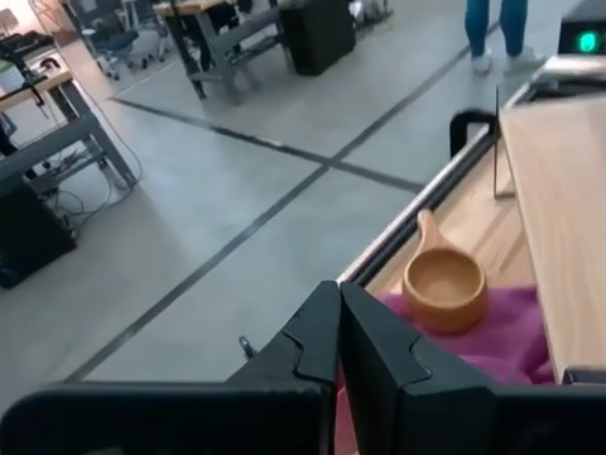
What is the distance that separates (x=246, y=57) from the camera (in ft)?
12.759

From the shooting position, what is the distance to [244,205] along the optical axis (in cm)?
238.9

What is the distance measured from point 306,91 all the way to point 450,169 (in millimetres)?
2932

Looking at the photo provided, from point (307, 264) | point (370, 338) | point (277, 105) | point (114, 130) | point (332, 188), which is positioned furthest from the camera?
point (114, 130)

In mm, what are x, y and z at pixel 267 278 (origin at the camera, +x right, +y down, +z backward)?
(-165, 234, -1872)

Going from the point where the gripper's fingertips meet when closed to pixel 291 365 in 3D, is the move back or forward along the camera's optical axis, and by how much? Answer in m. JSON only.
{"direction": "back", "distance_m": 0.047}

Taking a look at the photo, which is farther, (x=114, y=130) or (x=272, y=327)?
(x=114, y=130)

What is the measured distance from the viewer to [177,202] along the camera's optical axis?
2630 millimetres

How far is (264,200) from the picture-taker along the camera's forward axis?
236.4 centimetres

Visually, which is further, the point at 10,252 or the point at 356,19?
the point at 356,19

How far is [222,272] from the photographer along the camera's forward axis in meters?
1.989

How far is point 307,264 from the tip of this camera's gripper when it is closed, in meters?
1.766

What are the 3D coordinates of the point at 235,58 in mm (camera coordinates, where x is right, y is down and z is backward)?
(-644, -1604, -3901)

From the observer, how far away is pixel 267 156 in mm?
2764

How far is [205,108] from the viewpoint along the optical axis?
3.747 metres

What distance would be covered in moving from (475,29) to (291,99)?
144.7 cm

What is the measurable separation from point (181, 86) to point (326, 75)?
167.6 cm

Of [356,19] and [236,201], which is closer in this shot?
[236,201]

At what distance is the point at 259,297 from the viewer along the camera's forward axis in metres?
1.793

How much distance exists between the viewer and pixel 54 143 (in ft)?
8.677

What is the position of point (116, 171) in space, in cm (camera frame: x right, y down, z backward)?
(-139.4, -42.0, -306.6)

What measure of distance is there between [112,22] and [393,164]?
412.4 centimetres

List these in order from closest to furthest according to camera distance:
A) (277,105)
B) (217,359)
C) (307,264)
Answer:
(217,359), (307,264), (277,105)

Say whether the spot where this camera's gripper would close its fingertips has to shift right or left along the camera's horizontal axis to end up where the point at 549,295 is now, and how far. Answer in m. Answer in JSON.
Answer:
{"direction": "right", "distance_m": 0.182}

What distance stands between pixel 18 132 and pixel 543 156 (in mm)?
3705

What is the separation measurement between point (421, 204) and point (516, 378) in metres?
0.320

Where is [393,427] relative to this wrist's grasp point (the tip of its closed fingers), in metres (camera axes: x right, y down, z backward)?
(0.003, 0.011, 0.046)
